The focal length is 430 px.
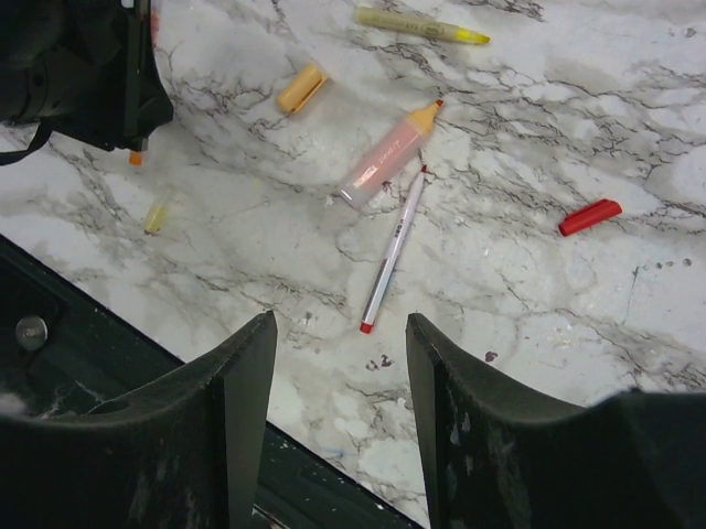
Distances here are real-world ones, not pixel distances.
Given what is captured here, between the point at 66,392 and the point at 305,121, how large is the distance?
0.31 metres

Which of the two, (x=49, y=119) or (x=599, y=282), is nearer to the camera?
(x=49, y=119)

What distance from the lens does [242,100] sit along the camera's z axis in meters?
0.35

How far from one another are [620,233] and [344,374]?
23.2 cm

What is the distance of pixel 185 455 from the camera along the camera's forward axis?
0.07 m

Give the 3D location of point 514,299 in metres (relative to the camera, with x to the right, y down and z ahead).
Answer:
(0.119, 0.024, 0.324)

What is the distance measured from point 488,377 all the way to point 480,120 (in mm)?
282

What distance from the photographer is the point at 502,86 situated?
326 mm

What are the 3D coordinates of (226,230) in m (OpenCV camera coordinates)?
(-0.106, -0.030, 0.353)

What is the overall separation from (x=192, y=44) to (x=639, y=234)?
0.38 meters

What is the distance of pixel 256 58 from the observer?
1.152 feet

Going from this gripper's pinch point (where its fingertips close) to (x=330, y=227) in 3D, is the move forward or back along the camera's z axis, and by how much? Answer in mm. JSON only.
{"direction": "forward", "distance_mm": 193}

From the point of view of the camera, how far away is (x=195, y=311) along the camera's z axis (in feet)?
1.17

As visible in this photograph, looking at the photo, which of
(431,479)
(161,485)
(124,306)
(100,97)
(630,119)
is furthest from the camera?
(124,306)

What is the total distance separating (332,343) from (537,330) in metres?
0.16

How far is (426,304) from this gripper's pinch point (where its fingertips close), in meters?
0.19

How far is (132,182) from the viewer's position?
364 millimetres

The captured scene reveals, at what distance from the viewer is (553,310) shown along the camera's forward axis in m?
0.32

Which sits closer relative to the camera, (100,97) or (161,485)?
(161,485)

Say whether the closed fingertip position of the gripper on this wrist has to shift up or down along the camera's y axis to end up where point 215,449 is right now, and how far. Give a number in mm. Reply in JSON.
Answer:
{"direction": "down", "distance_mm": 17}

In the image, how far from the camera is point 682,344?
309 millimetres

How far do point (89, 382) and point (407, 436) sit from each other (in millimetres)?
271

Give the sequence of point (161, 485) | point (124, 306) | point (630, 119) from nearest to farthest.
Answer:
point (161, 485) < point (630, 119) < point (124, 306)

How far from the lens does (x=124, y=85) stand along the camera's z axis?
0.25 meters

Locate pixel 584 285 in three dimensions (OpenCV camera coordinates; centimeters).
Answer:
(16.8, 1.4, 31.8)

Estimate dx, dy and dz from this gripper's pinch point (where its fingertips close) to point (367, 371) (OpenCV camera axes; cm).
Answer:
(1.5, 6.2, 18.8)
